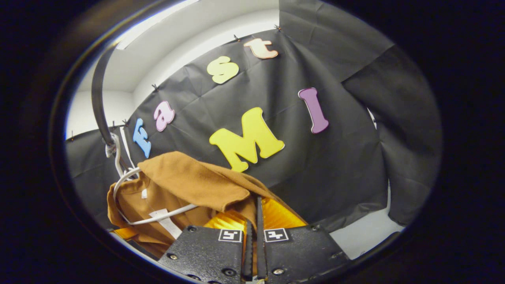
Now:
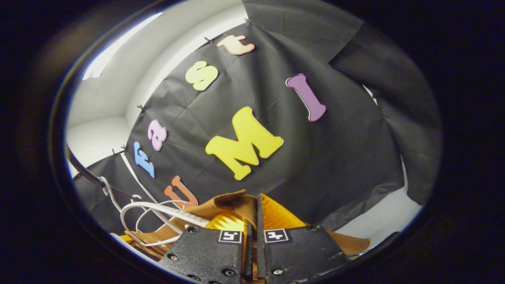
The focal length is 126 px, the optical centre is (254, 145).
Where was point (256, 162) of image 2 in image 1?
[255, 160]
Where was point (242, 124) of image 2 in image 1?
[250, 123]
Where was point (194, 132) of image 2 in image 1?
[202, 120]
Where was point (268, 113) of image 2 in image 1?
[276, 117]
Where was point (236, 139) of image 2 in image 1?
[241, 135]
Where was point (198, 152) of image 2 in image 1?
[201, 140]
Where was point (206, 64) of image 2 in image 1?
[230, 60]
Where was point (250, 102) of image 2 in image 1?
[262, 104]
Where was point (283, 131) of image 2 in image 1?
[286, 136]
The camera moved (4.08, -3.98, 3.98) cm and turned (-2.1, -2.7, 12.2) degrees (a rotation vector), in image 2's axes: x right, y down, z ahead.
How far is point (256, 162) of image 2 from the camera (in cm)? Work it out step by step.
Match in image 1: (255, 160)
Lens distortion: small
With the camera's turn undone = (255, 160) rotated by (2.1, 2.7, -12.2) degrees = (264, 154)
Shift in x = 264 - 256 = 8 px, too small to triangulate
Estimated depth ~ 65.7 cm
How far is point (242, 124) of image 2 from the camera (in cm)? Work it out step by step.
Match in image 1: (250, 123)
Lens distortion: small
With the camera's turn undone = (250, 123) rotated by (2.1, 2.7, -12.2) degrees = (251, 119)
Shift in x = 251 - 242 = 9 px, too small to triangulate
Estimated depth ~ 64.3 cm
